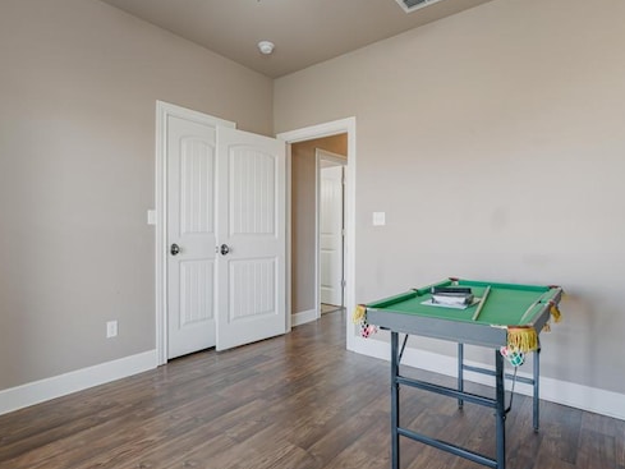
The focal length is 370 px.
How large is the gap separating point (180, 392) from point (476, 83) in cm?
317

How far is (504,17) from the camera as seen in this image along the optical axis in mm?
2655

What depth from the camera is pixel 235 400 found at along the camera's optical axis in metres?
2.51

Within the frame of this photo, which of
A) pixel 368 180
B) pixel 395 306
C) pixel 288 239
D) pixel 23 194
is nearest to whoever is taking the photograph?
pixel 395 306

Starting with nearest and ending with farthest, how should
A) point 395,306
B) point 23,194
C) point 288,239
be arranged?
point 395,306, point 23,194, point 288,239

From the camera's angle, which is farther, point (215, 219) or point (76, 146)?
point (215, 219)

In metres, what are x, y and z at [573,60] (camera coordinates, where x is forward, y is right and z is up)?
(2.38, 1.71, 1.14)

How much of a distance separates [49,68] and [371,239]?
2.77m

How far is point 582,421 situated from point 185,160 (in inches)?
137

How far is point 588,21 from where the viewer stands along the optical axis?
233 centimetres

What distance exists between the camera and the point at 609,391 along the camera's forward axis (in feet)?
7.50

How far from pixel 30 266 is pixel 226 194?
1.63 m

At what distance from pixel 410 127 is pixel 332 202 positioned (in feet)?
7.95

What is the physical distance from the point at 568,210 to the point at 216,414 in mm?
2622

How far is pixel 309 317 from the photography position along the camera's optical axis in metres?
4.60

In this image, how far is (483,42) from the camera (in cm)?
275

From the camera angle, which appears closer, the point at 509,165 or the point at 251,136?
the point at 509,165

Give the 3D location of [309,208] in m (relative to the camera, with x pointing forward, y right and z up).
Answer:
(4.60, -0.03, 0.32)

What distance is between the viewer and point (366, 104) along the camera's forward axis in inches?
135

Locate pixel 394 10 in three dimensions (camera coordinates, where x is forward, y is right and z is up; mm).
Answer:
(2843, 640, 1753)

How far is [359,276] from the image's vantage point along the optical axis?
3.46m

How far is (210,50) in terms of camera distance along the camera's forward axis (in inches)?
138

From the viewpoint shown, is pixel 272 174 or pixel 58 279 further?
pixel 272 174
